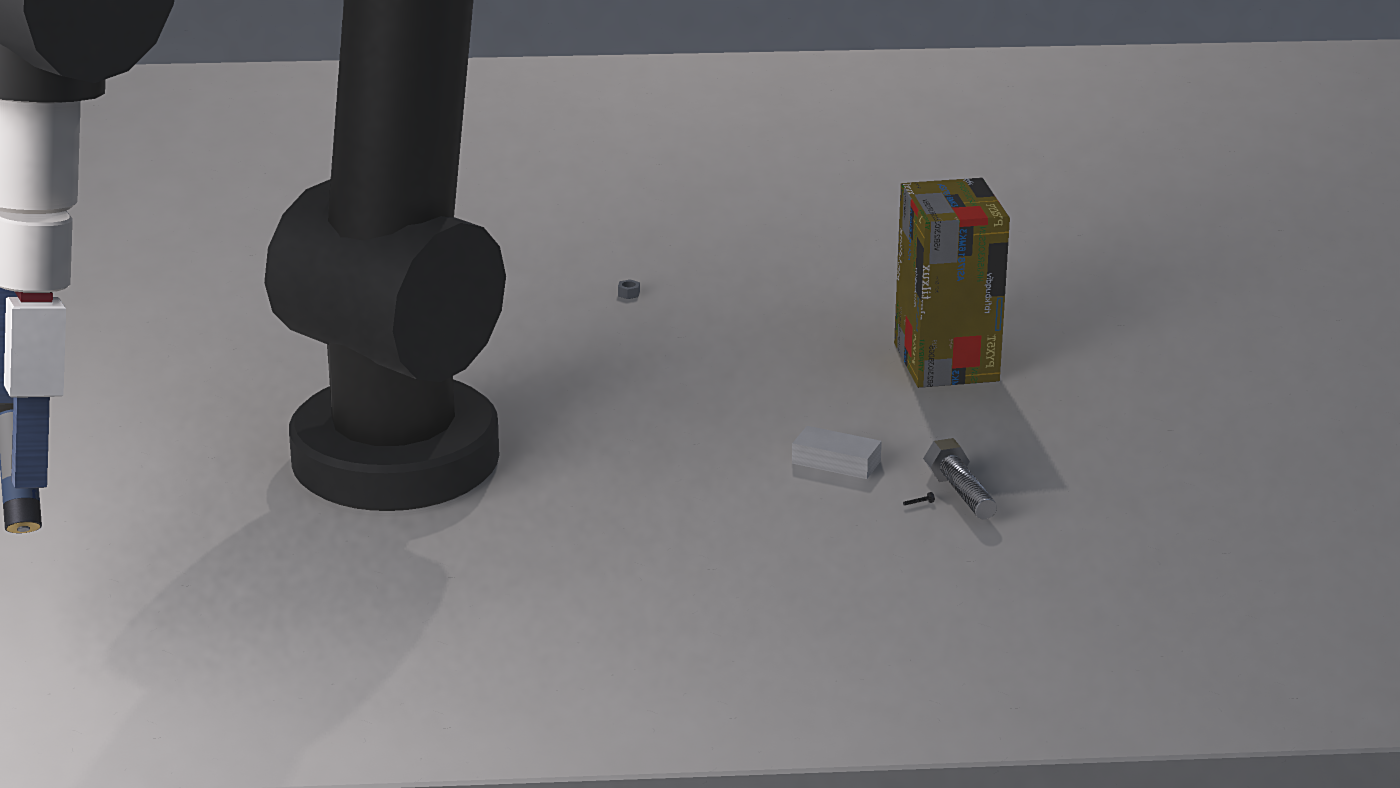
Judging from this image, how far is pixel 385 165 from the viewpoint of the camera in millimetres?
1706

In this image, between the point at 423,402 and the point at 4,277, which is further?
the point at 423,402

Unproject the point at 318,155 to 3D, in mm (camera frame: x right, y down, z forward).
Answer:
(-330, -206, 2319)

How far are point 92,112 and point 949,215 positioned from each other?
2.946 ft

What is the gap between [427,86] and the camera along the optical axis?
5.556 feet

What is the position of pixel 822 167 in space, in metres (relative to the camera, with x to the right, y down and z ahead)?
(0.105, -0.194, 2.299)

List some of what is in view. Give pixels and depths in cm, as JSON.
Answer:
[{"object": "nut", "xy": [628, 289], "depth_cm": 206.3}, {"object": "block", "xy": [836, 452], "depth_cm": 181.9}]

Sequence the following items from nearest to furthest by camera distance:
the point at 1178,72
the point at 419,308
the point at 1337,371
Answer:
the point at 419,308, the point at 1337,371, the point at 1178,72

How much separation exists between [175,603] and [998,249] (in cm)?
62.7

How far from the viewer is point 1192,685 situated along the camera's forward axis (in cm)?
159.8

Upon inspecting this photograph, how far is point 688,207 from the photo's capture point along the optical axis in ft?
7.293

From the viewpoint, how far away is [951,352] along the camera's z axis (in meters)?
1.928

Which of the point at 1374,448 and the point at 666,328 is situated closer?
the point at 1374,448

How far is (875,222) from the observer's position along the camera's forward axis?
2.197m

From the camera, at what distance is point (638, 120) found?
2394mm

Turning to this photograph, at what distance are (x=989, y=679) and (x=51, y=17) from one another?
0.662 metres

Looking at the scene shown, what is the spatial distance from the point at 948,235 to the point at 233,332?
54.5 centimetres

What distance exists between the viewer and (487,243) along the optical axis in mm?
1754
